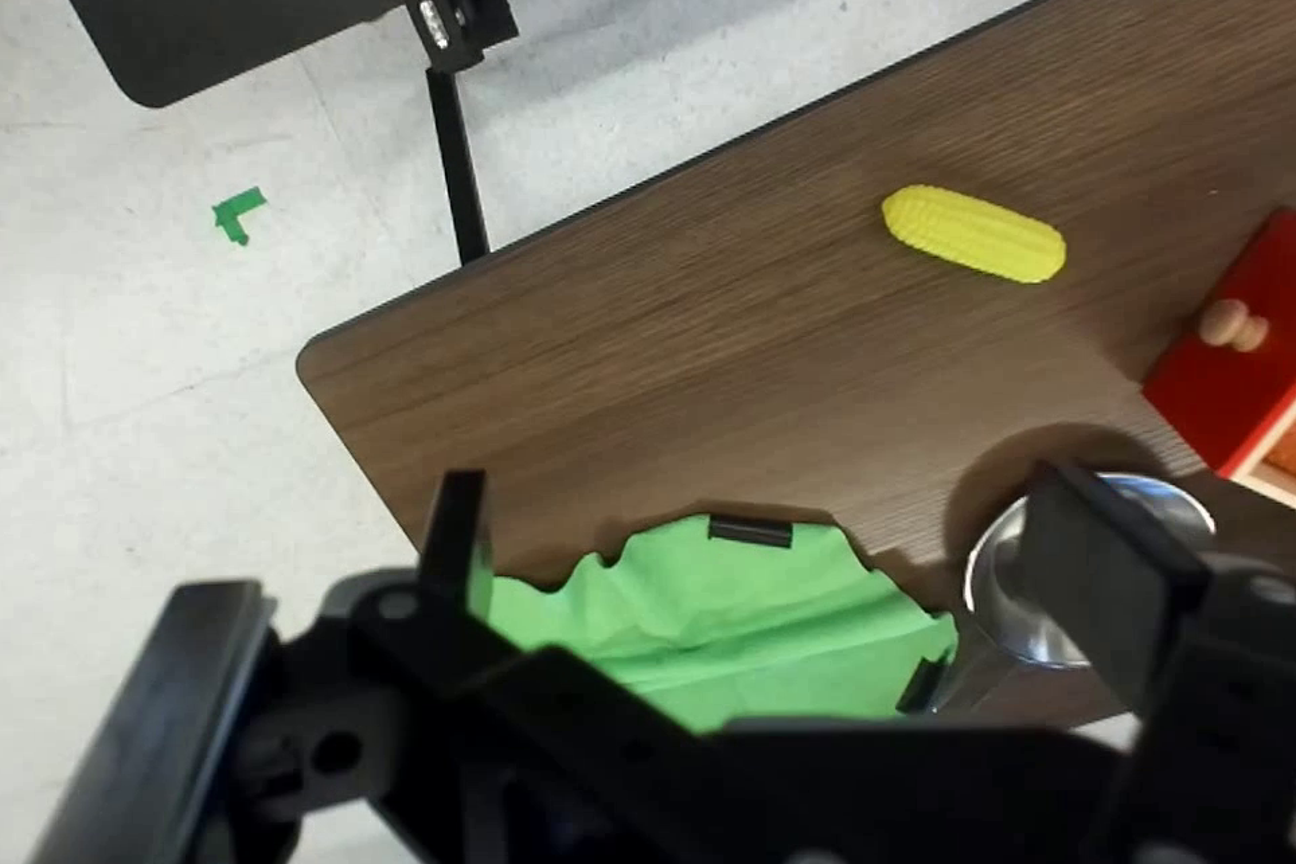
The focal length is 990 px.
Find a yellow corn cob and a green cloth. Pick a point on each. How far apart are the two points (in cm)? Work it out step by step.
Yellow corn cob: at (944, 222), depth ≈ 46.4 cm
Green cloth: at (740, 629), depth ≈ 62.0 cm
Difference across the image ≈ 24.0 cm
Depth difference = 62.0 - 46.4 = 15.6 cm
Total distance = √(difference across the image² + depth difference²) = √(24.0² + 15.6²) = 28.6 cm
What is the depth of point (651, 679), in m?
0.630
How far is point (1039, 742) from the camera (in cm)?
9.6
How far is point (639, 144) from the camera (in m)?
1.152
